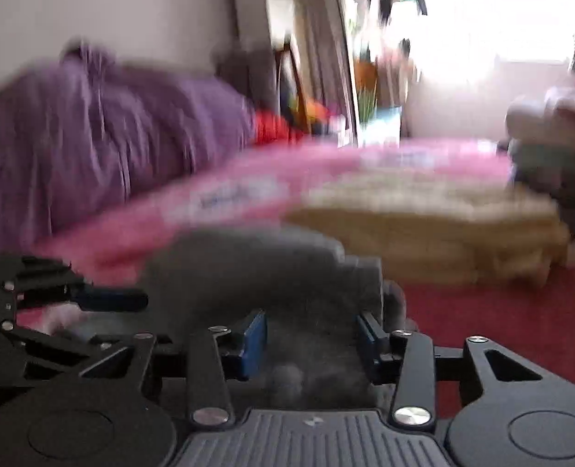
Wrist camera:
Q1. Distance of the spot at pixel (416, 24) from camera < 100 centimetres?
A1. no

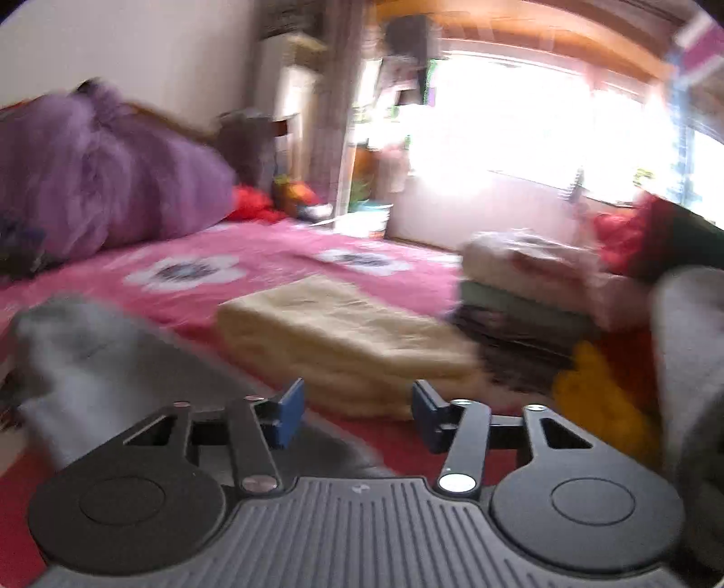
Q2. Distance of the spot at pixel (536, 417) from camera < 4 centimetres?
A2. no

